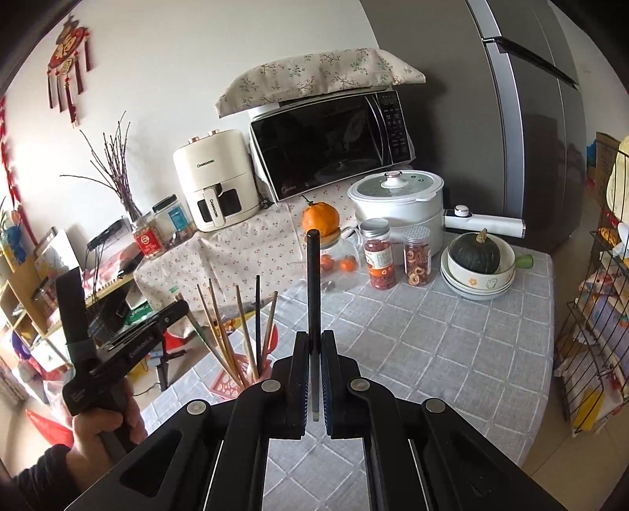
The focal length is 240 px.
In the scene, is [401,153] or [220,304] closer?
[401,153]

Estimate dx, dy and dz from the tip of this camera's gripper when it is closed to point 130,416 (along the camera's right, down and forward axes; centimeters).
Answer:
(-17.6, 9.6, 1.9)

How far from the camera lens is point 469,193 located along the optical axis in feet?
2.202

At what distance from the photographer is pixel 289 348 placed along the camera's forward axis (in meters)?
0.459

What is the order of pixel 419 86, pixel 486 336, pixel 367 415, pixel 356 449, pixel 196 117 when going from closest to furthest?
pixel 367 415, pixel 356 449, pixel 486 336, pixel 419 86, pixel 196 117

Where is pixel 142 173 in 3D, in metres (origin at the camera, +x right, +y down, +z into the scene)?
(-0.716, -0.424, 0.740)

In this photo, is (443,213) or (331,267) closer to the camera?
(443,213)

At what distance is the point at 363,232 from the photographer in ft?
1.492

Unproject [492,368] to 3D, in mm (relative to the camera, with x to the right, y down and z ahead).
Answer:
(282, 146, 292)

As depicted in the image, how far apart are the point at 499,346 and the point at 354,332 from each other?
275 millimetres

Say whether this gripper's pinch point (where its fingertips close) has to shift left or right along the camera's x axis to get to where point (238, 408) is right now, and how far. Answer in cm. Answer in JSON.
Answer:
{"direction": "left", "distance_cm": 2.6}

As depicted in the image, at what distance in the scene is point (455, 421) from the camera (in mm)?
59

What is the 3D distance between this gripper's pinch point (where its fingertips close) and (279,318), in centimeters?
41.9

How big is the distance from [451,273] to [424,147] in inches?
24.07

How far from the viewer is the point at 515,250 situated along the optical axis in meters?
0.460

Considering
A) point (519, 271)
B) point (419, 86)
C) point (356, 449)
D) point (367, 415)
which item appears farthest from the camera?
point (419, 86)

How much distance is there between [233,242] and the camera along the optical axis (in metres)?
0.714

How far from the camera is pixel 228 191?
2.120ft

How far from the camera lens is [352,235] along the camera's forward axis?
0.596 m

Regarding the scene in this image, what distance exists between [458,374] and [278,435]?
1.161 ft

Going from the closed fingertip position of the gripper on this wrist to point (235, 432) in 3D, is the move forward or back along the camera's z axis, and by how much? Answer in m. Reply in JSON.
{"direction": "back", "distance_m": 0.073}

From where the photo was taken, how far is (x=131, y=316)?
0.764 m

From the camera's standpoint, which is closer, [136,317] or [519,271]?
[519,271]

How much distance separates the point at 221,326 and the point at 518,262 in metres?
0.556

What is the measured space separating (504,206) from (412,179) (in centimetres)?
33.5

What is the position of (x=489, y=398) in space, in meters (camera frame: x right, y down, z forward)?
(0.257, 0.181, 0.257)

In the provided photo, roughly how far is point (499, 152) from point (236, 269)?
89.1cm
